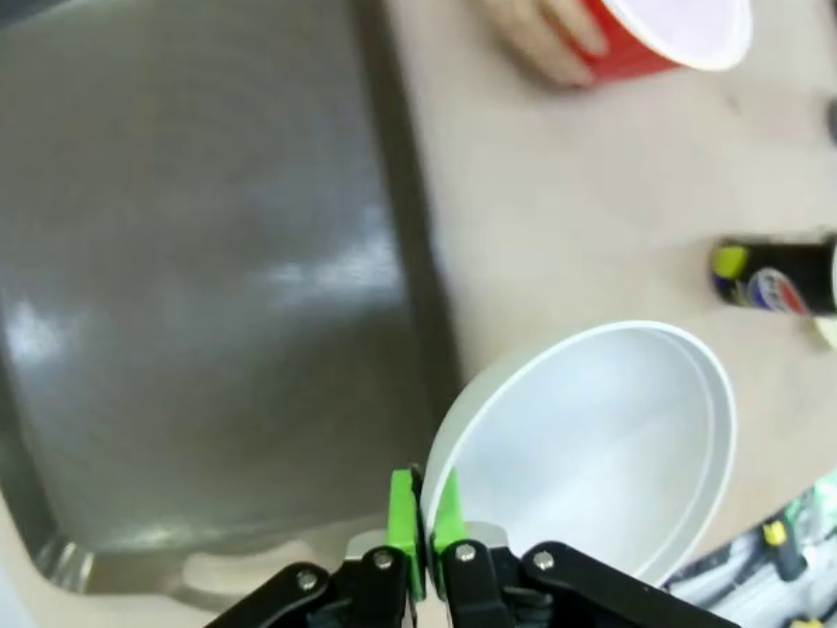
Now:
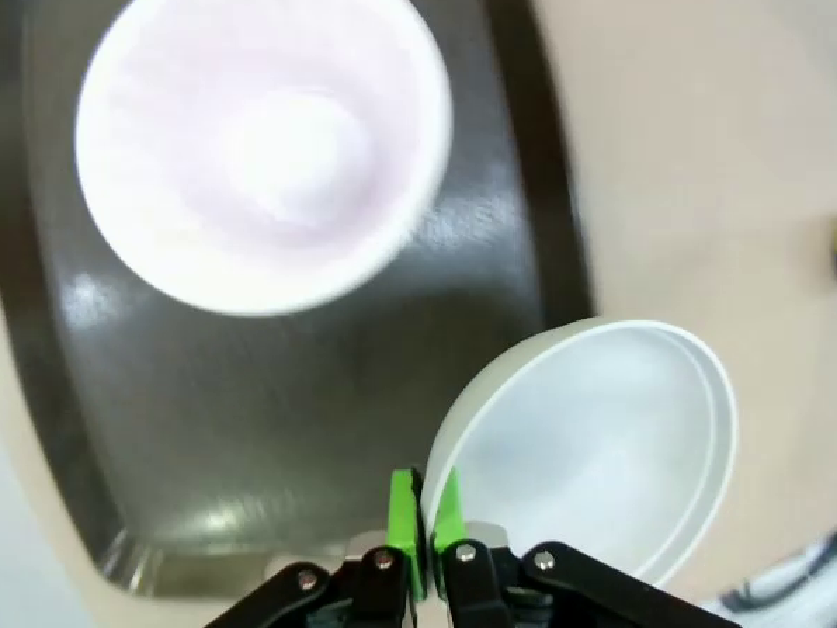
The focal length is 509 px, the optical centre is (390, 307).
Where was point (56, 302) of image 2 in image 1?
[1, 329]
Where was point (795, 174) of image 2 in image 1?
[670, 201]
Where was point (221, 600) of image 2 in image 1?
[146, 596]
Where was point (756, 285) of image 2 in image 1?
[629, 305]
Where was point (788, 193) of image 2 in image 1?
[662, 218]
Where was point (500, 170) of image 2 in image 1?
[374, 212]
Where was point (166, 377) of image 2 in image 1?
[93, 394]
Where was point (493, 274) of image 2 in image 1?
[370, 303]
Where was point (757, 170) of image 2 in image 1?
[628, 200]
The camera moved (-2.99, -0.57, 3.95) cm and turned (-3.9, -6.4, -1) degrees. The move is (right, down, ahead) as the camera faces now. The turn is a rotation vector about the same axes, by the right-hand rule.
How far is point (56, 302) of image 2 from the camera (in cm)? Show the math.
In image 1: (1, 329)
Lens distortion: too large to triangulate
Estimated depth: about 22.0 cm
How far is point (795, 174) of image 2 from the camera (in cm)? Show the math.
In image 1: (670, 201)
Lens distortion: too large to triangulate
Estimated depth: about 24.6 cm
